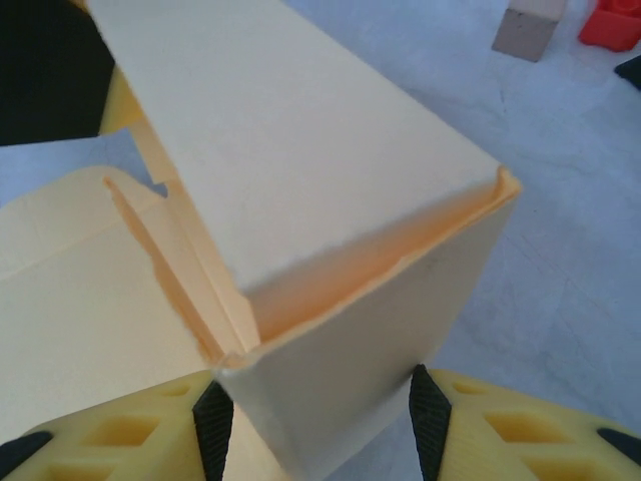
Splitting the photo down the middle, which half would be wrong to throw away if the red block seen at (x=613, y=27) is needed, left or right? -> Right
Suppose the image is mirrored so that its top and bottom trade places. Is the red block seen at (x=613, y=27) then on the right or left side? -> Right
